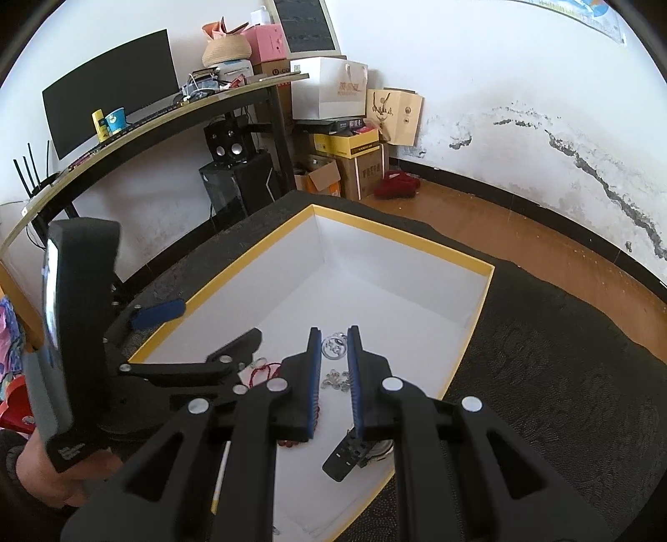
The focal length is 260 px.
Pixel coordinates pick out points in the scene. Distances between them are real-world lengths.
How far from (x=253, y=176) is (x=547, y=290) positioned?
107.0 centimetres

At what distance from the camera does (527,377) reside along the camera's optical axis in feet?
0.747

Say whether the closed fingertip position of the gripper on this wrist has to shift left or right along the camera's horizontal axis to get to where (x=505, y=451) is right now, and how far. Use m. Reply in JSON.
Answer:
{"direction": "right", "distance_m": 0.043}

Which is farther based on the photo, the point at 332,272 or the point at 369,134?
the point at 369,134

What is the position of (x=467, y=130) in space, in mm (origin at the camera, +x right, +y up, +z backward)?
(745, 805, -1135)

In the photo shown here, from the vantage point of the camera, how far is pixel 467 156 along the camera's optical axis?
1.240 m

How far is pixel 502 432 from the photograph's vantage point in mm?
47

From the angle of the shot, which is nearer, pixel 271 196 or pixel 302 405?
pixel 302 405

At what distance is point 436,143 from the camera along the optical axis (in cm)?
132.4

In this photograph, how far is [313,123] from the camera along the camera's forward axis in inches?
41.75

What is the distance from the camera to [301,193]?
1.985ft

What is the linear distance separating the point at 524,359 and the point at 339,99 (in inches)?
53.03

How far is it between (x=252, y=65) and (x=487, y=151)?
1.341m

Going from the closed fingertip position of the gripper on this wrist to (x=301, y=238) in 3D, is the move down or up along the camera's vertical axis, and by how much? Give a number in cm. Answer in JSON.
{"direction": "up", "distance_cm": 8.5}

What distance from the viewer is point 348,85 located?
1073mm

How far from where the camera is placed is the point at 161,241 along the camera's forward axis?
1.137m

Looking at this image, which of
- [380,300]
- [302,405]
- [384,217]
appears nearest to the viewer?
[302,405]

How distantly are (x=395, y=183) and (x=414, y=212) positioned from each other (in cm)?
22.3

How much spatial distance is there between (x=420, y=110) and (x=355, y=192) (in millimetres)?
675

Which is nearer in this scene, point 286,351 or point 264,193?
point 286,351

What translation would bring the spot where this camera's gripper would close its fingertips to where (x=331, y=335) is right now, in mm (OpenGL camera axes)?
(-6, -39, -175)

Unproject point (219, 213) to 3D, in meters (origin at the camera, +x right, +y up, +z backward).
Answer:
(-0.625, 0.323, -1.252)

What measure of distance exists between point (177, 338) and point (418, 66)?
5.346ft

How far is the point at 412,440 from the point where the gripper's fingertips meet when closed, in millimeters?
81

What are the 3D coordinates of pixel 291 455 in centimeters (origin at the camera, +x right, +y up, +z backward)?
(-4.5, -18.6, -21.2)

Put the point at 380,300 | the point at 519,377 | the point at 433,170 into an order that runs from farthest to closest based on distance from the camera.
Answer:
1. the point at 433,170
2. the point at 380,300
3. the point at 519,377

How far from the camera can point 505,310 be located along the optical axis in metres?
0.301
